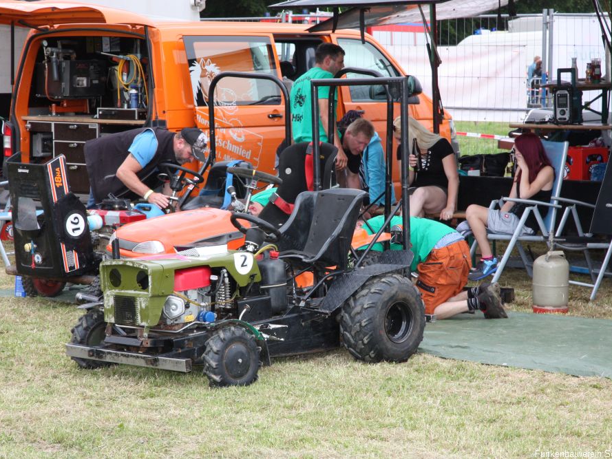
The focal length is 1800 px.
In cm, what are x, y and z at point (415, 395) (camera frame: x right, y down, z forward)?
(55, 83, 900)

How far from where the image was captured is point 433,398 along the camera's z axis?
8967 mm

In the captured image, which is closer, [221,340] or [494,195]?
[221,340]

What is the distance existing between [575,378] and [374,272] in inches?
53.2

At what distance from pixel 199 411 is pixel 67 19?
7.09 m

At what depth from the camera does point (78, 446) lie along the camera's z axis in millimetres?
7713

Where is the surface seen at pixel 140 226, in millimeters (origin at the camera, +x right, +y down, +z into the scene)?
(-1069, -22, 11660)

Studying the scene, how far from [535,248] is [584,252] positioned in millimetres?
3306

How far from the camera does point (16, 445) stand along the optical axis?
7750 millimetres

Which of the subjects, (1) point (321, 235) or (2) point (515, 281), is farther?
(2) point (515, 281)

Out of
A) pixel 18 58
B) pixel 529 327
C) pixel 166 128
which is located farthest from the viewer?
pixel 18 58

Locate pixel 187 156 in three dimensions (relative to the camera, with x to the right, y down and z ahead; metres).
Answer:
(-0.90, -0.55, 13.70)

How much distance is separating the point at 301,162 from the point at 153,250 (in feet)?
4.75

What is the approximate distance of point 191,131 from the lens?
44.7 ft

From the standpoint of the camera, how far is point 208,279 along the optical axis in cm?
940

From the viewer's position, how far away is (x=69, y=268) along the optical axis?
11969mm

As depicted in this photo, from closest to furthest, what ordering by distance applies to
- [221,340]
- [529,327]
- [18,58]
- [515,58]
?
[221,340] → [529,327] → [18,58] → [515,58]

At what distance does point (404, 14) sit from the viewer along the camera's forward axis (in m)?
20.0

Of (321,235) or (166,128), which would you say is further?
(166,128)

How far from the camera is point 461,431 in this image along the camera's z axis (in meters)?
7.95

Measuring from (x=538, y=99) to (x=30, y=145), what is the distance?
54.9ft

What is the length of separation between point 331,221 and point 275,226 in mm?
1285

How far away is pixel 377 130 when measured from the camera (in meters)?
17.8
